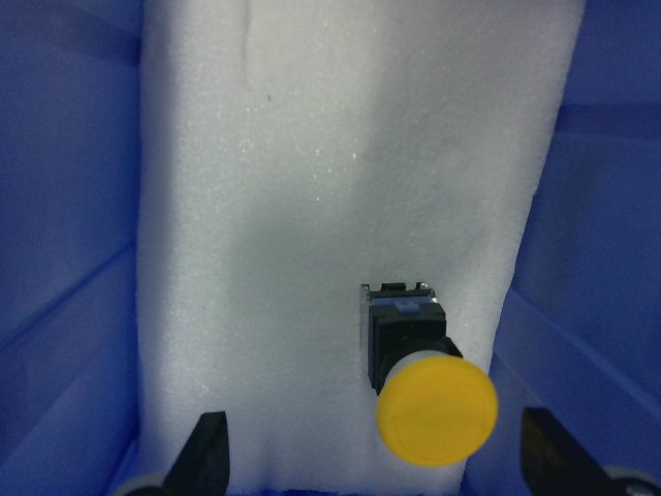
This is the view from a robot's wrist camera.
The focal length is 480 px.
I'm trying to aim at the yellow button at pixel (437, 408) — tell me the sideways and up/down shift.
right by 1.9 centimetres, up by 1.1 centimetres

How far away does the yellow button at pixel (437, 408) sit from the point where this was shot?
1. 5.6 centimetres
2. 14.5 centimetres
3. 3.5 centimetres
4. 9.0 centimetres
2. 14.5 centimetres

